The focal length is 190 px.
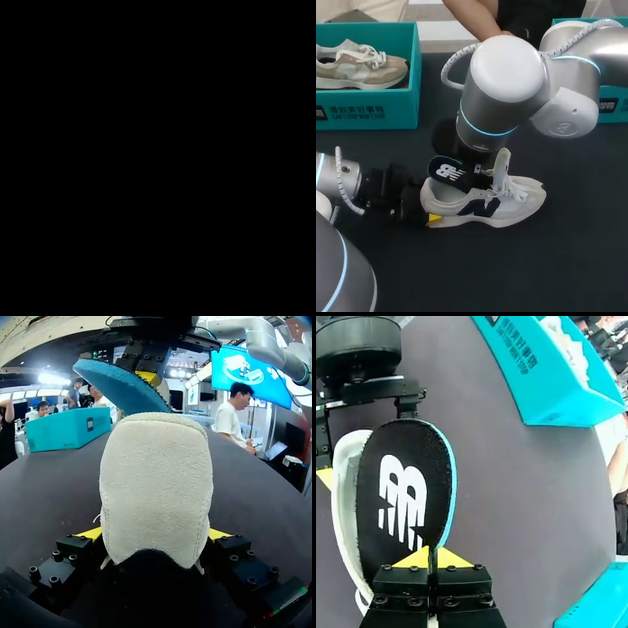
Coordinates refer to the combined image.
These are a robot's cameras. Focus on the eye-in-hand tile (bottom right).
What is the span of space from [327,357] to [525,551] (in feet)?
1.108

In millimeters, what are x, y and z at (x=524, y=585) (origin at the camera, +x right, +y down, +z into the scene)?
(98, 186, 272)

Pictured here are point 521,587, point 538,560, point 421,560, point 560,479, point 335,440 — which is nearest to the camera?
point 421,560

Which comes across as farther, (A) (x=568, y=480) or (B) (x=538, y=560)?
(A) (x=568, y=480)

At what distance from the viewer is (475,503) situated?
264 millimetres

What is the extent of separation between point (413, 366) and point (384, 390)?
16.3 centimetres

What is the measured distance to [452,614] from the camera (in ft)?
0.195

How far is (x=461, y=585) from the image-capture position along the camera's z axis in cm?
7.4

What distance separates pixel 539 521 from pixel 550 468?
105 millimetres

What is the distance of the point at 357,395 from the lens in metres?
0.136

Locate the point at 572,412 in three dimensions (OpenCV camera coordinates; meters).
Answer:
(0.195, -0.111, 0.311)

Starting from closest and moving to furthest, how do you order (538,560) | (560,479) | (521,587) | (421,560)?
(421,560) < (521,587) < (538,560) < (560,479)

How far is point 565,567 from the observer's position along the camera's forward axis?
1.056 ft

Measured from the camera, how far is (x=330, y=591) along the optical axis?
0.151m

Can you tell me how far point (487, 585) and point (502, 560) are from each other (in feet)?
0.680

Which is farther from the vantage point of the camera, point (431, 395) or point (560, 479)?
point (560, 479)

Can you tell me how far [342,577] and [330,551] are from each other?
0.036 meters

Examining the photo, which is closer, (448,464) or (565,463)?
(448,464)

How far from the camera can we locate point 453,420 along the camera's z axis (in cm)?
27.9

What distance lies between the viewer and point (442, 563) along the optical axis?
0.092 metres

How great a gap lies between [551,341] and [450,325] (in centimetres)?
24.2

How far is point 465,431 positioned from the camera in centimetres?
28.4

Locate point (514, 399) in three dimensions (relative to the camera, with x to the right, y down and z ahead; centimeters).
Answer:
(8.7, -13.9, 34.5)
